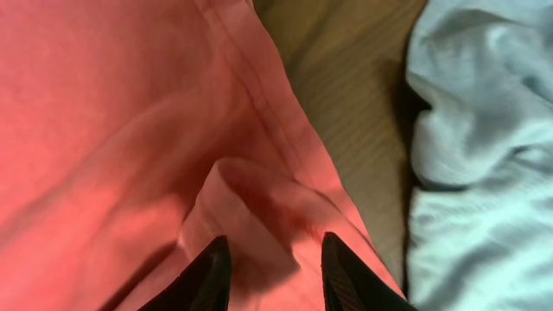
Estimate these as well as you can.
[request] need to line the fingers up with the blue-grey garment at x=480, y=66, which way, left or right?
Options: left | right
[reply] right
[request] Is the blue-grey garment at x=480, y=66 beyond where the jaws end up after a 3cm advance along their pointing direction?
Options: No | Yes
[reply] Yes
